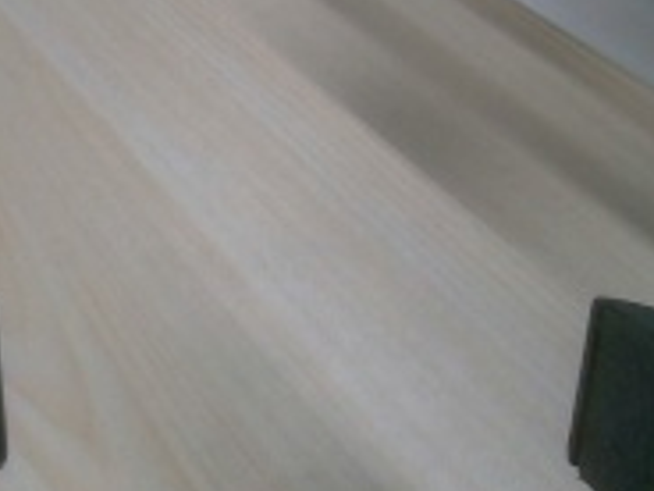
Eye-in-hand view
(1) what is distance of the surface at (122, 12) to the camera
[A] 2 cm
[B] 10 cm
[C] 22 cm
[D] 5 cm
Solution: C
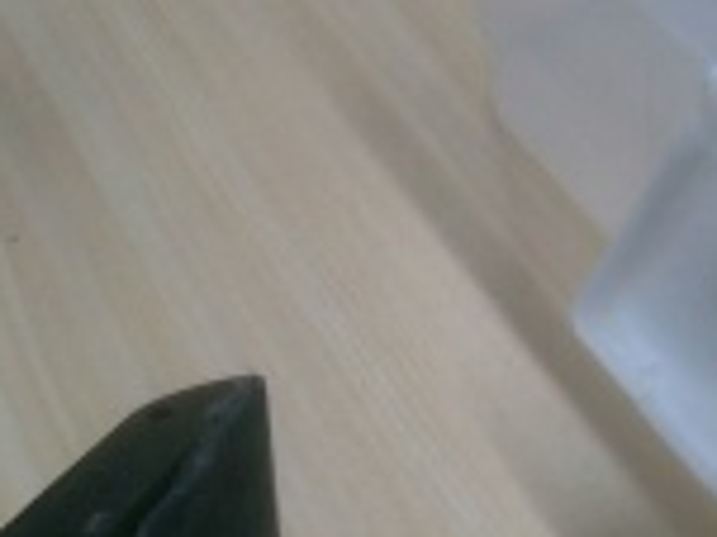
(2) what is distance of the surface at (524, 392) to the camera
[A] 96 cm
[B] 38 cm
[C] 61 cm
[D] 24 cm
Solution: D
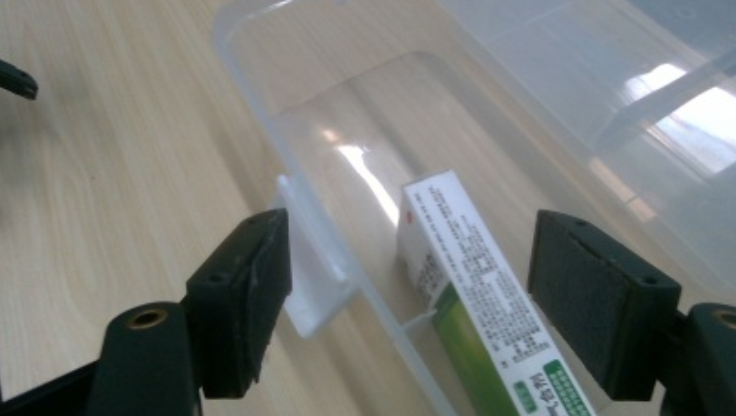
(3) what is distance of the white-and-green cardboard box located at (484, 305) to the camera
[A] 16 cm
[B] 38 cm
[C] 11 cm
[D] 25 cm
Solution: A
